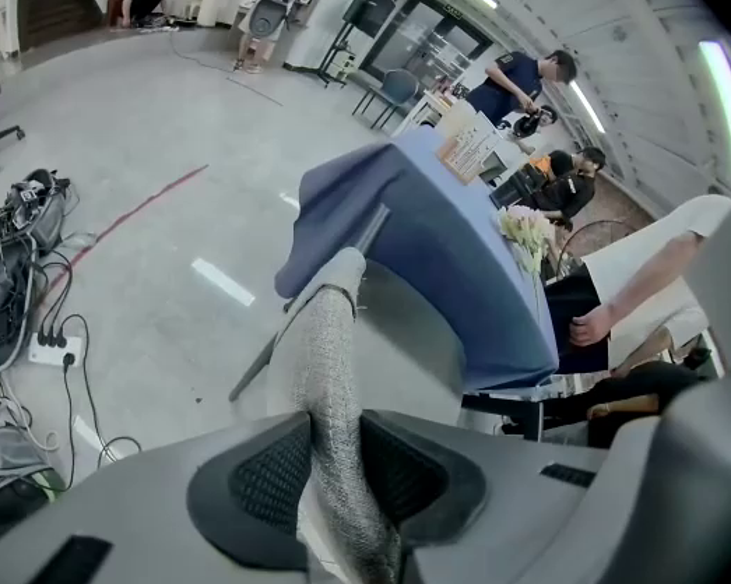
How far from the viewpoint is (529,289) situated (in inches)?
17.01

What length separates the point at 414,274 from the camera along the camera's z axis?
0.455 m

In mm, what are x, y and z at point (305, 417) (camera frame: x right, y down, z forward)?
(-27, 59, 86)

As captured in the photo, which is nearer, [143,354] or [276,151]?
[143,354]

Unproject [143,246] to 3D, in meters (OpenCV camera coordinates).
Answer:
(-0.791, -0.187, 0.516)

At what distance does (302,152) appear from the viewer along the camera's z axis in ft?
4.218

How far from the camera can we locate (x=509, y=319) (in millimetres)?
396

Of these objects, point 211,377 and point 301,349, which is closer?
point 301,349

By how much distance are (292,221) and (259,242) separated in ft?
0.735

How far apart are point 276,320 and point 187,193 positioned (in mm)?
709

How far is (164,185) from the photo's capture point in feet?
2.102

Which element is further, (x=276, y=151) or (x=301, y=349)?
(x=276, y=151)

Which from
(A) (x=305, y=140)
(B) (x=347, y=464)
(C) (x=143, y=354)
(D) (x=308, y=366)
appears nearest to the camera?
(B) (x=347, y=464)

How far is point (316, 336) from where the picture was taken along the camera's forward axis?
11.0cm

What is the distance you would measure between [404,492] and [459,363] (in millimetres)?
524

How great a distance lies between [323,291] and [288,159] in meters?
1.407

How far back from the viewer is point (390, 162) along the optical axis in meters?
0.291

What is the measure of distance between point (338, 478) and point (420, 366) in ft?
1.275

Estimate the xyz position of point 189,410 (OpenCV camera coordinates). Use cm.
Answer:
(-50.7, 34.3, 43.2)

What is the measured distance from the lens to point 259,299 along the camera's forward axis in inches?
27.92

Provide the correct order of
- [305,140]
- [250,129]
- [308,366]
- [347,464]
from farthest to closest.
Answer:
[305,140] > [250,129] > [308,366] > [347,464]

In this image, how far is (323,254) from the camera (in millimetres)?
393
